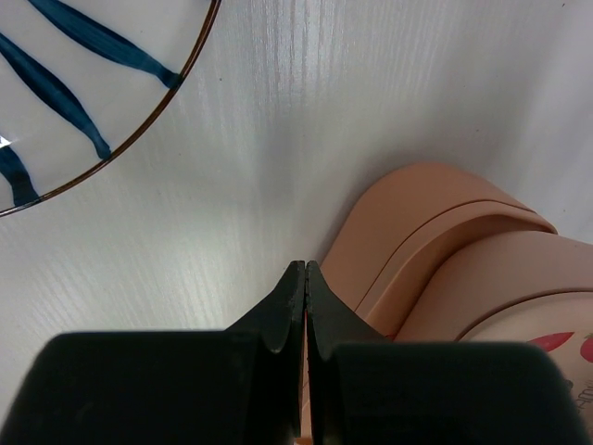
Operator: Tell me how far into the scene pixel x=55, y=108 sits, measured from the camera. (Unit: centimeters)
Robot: 10.9 centimeters.
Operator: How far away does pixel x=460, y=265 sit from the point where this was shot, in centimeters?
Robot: 15.2 centimeters.
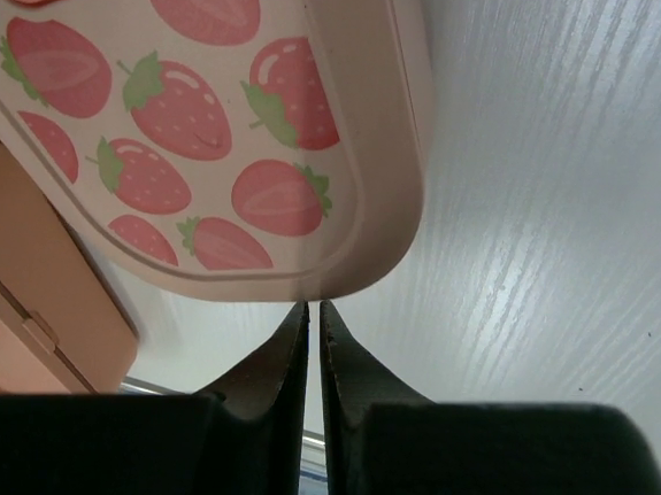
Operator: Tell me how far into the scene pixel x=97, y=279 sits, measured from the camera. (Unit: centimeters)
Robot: 23.8 centimeters.
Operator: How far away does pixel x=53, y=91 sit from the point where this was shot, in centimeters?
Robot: 9.5 centimeters.
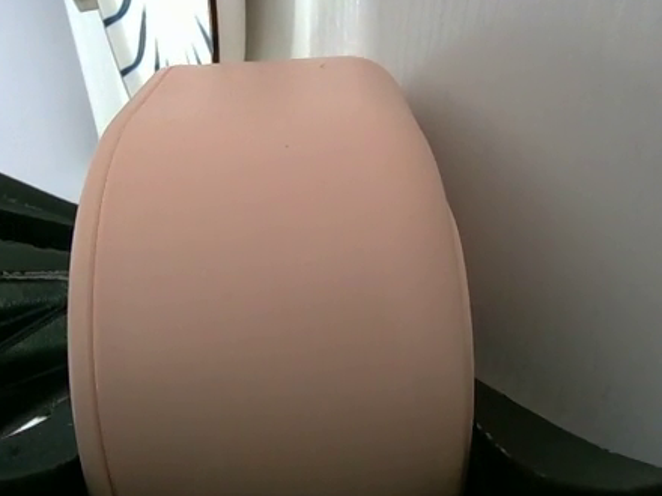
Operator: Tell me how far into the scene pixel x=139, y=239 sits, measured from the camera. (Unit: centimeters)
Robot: 7.6 centimeters.
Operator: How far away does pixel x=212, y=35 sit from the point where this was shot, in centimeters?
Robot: 17.2 centimeters.
